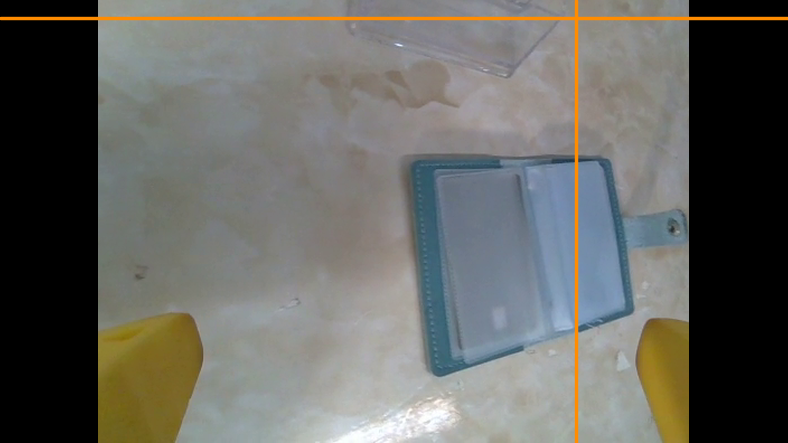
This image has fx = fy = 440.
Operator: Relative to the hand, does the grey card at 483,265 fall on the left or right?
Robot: right
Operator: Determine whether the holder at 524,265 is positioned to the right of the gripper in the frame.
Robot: Yep.
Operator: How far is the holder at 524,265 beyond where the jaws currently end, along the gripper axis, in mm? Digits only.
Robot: 126
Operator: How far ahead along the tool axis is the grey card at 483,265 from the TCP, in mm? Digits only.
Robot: 115
